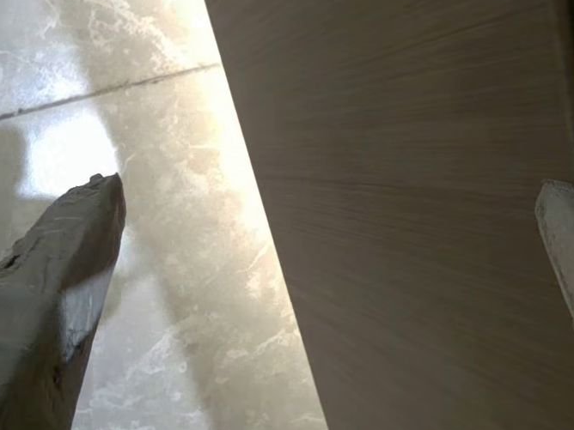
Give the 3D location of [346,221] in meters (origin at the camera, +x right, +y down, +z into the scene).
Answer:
(0.032, 0.004, 0.296)

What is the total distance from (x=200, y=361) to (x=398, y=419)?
339mm

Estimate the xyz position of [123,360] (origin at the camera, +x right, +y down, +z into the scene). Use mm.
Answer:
(-174, 154, 582)

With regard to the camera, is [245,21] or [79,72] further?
[79,72]

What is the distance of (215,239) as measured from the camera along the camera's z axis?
2.014 ft

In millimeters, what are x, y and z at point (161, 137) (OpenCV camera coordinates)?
(-132, -81, 584)

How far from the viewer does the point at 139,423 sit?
0.59 metres

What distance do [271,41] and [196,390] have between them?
0.43 m

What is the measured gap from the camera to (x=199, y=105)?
0.60 meters

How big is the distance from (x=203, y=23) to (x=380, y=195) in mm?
409

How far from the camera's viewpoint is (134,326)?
0.58 meters

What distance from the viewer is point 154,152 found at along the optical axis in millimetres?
582

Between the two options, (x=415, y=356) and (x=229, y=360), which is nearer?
(x=415, y=356)

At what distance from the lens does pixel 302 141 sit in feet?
1.02

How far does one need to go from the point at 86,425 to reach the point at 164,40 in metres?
0.41

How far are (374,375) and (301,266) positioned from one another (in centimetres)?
8.9

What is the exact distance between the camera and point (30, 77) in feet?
1.75

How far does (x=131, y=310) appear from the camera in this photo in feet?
1.91

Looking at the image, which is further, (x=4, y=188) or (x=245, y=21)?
(x=4, y=188)

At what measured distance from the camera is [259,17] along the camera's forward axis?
31.2 centimetres

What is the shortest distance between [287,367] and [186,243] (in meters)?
0.20
